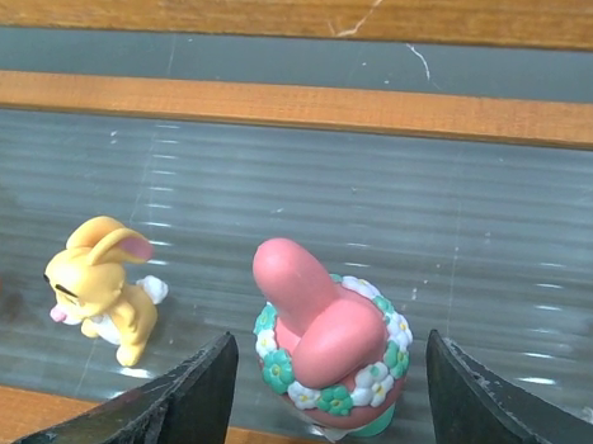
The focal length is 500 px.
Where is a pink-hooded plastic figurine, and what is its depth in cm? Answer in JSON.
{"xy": [333, 346], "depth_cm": 11.6}
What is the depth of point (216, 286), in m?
0.219
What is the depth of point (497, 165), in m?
0.241
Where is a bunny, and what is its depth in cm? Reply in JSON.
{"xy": [114, 311], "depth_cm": 17.4}
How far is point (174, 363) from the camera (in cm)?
19.9
